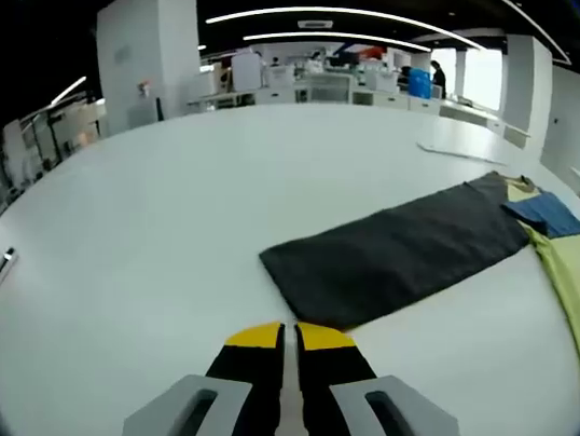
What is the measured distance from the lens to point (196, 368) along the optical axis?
117mm

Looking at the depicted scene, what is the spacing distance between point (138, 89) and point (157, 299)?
2.770 m

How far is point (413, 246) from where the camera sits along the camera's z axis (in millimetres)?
183

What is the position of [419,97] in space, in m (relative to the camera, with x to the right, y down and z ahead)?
(1.425, -1.343, 1.980)

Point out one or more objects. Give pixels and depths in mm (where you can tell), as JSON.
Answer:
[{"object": "dark grey sleeve", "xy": [401, 256], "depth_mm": 175}, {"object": "blue folded sleeve", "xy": [552, 213]}, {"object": "white table", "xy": [151, 232], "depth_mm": 246}, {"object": "T-shirt", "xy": [574, 297]}]

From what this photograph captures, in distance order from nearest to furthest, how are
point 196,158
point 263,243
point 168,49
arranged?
point 263,243 < point 196,158 < point 168,49

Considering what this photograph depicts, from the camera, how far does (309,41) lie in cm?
484.7

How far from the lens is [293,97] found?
2.055m

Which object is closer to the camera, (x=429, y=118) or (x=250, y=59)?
(x=429, y=118)

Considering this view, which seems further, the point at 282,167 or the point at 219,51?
the point at 219,51

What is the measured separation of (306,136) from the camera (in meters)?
0.488

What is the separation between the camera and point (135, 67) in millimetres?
1730

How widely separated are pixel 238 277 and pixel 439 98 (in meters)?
3.835

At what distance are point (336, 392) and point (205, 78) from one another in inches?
104.63

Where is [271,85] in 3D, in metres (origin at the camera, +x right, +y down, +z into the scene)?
(-0.188, -1.331, 2.032)

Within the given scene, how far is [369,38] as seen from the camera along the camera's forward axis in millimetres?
4477

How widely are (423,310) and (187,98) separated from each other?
9.694 feet

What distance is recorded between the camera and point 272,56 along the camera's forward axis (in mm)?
5126
